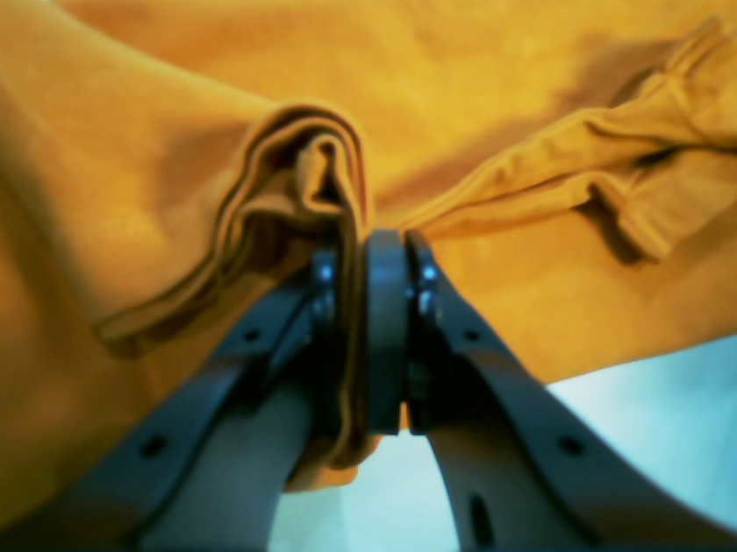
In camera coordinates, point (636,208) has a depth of 170 mm.
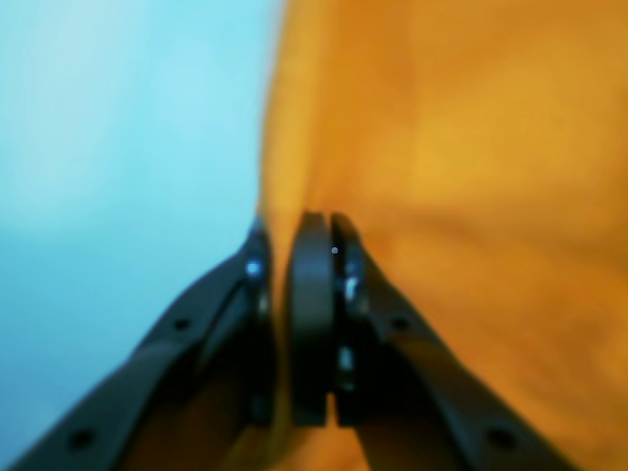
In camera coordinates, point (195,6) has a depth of 155 mm.
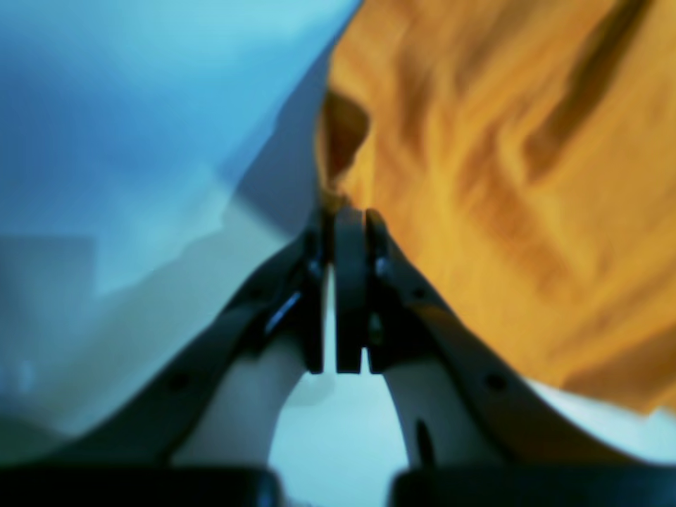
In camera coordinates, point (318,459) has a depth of 194 mm.
